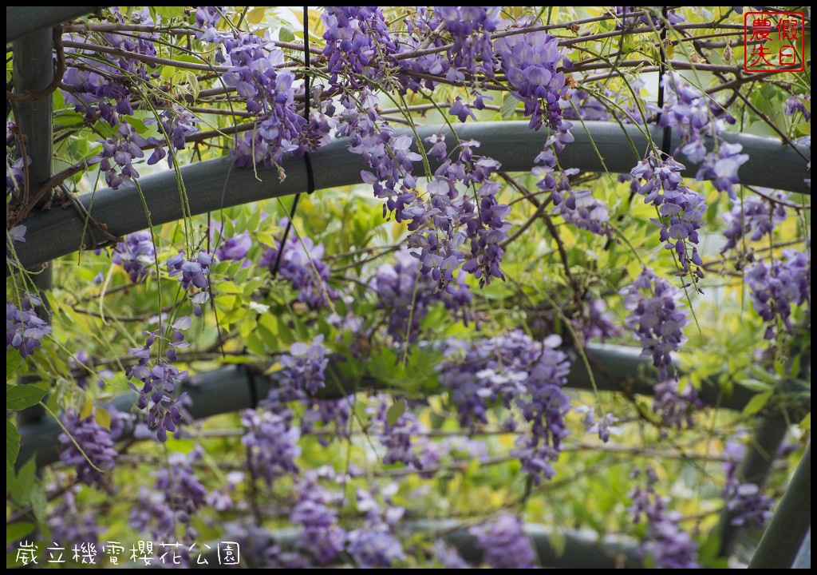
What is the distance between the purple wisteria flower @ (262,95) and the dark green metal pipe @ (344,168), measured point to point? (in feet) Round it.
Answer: 1
